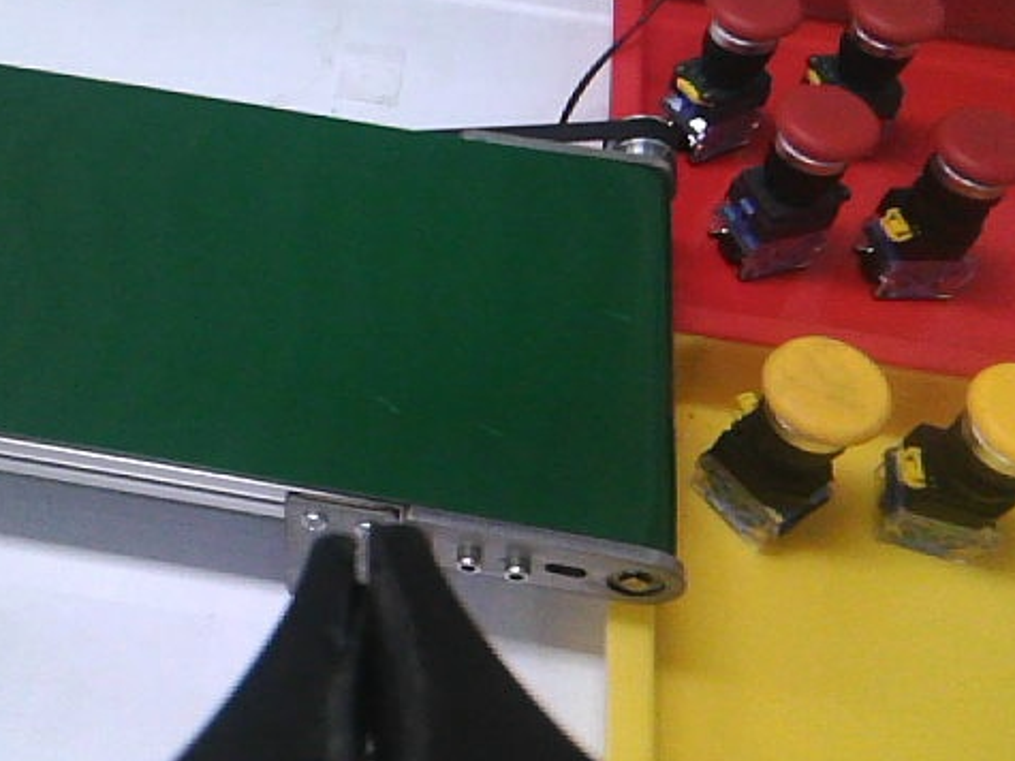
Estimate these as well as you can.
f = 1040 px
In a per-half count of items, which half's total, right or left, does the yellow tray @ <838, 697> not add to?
left
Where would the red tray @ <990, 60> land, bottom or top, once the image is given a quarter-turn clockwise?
bottom
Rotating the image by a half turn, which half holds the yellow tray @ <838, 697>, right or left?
left
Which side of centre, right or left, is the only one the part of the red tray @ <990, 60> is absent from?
left
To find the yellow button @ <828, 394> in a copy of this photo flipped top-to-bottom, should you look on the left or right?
right
